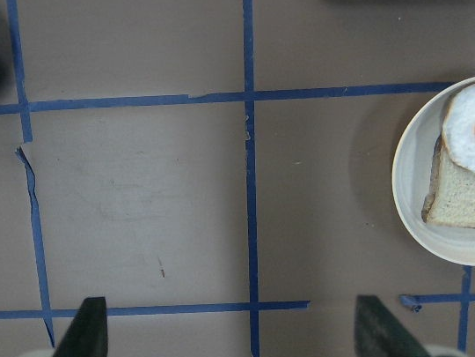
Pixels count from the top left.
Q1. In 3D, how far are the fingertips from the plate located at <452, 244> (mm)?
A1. About 389 millimetres from the plate located at <452, 244>.

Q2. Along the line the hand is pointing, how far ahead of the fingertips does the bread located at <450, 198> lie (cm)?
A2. The bread located at <450, 198>: 26.9 centimetres.

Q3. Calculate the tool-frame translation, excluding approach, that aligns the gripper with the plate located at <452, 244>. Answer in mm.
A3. You'd move 264 millimetres right and 66 millimetres down.

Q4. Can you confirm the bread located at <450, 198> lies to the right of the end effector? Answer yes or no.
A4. yes

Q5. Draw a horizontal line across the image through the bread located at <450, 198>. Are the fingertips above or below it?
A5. In the image, the fingertips are below the bread located at <450, 198>.

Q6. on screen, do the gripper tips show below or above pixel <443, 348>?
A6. The gripper tips appear above pixel <443, 348> in the image.

